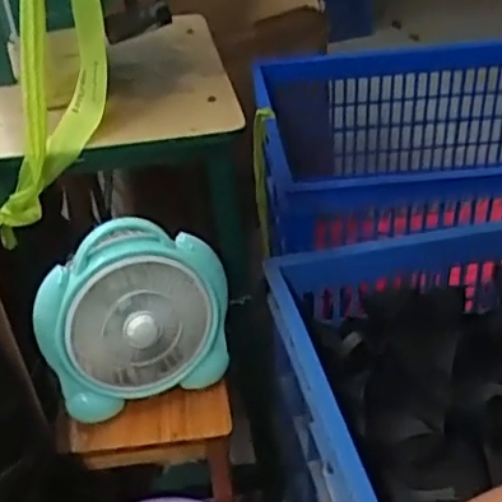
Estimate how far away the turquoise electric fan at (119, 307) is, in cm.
92.1
